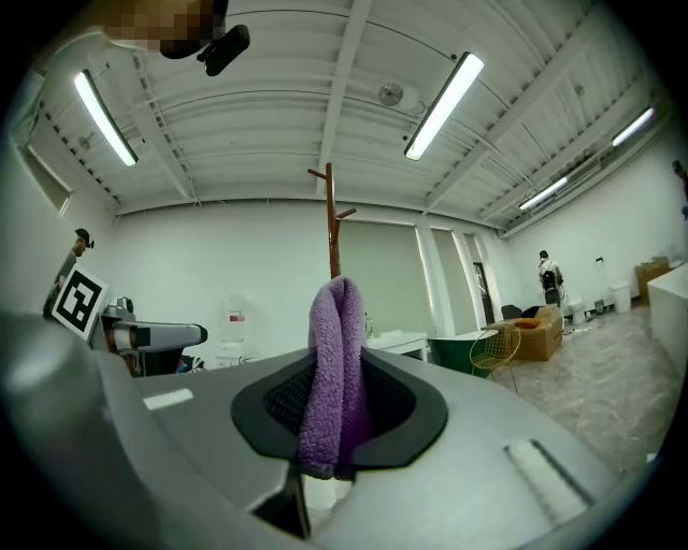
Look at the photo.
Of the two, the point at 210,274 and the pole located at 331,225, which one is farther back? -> the point at 210,274
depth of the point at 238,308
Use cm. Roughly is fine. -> 142 cm
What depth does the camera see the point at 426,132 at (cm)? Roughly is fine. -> 111 cm
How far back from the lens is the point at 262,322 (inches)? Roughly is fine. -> 63 in
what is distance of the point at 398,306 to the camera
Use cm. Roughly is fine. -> 210 cm
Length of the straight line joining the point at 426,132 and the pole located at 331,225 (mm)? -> 1447 mm
